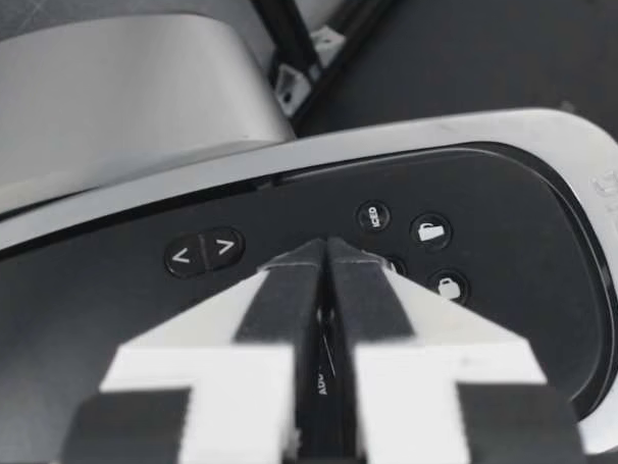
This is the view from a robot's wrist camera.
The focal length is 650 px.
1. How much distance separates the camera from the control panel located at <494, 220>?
Roughly 16.7 centimeters.
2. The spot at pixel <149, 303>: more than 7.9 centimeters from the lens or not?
Yes.
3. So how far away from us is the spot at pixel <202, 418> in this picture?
Roughly 5.7 centimeters.
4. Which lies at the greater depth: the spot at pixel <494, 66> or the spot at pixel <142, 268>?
The spot at pixel <494, 66>.
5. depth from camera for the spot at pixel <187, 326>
Roughly 7.5 centimeters.
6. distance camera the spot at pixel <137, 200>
Roughly 18.0 centimeters.
